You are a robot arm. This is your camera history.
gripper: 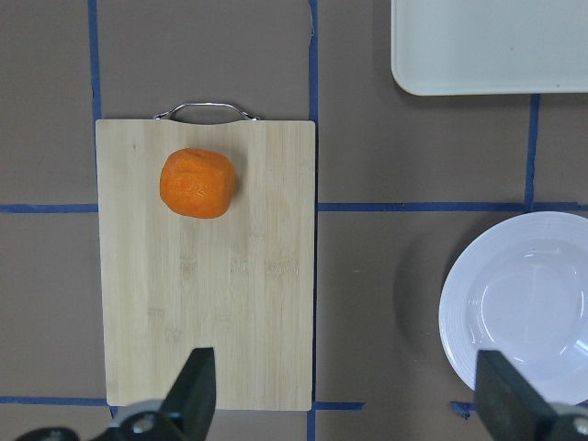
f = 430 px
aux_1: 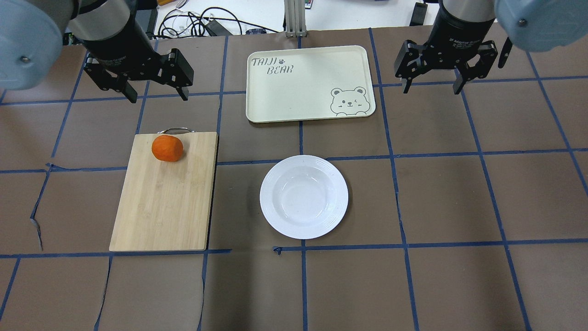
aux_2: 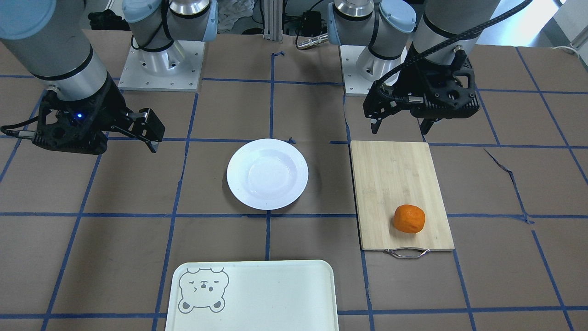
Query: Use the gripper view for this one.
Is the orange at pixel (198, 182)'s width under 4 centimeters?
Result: Nope
